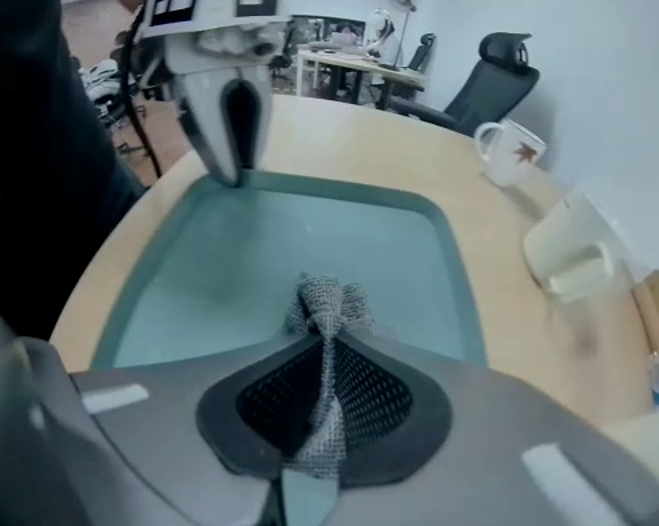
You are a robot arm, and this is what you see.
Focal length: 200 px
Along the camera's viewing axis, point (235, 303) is 12.6 cm out.
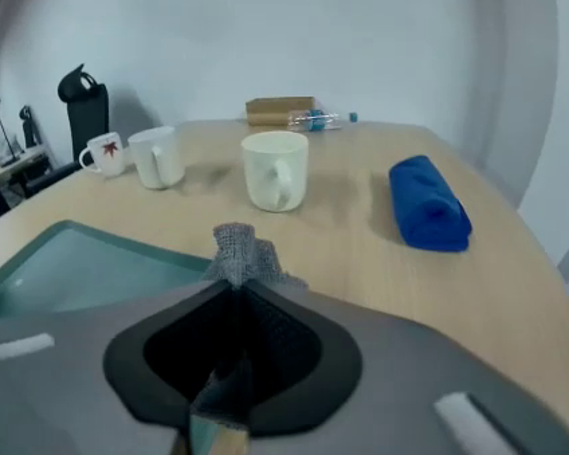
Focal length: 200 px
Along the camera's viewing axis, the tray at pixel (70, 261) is 16.8 cm out.
